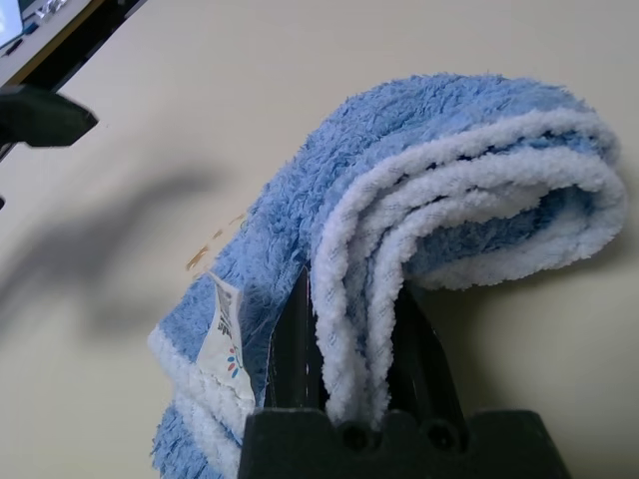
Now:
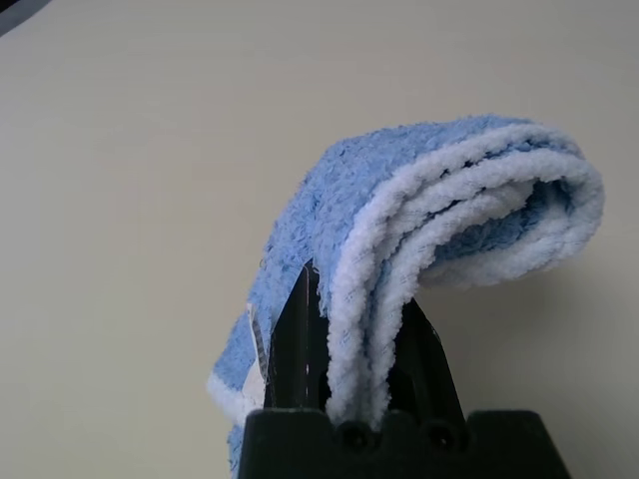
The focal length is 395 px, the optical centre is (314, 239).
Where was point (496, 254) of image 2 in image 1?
moved
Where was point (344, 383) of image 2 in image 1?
moved
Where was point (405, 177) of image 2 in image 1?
moved
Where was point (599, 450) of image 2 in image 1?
out of view
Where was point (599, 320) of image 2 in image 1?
out of view
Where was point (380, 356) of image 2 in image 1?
moved
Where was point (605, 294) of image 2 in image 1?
out of view
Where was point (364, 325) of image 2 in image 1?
on the gripper
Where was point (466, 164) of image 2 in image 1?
moved
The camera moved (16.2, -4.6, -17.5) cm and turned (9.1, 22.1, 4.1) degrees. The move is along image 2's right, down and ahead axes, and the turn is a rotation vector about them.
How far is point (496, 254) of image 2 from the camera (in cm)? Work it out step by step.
Same point in image 1: it moved, so can't triangulate
Depth ≈ 10.7 cm
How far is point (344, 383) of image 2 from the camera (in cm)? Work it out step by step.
Same point in image 1: it moved, so can't triangulate
Depth ≈ 8.1 cm
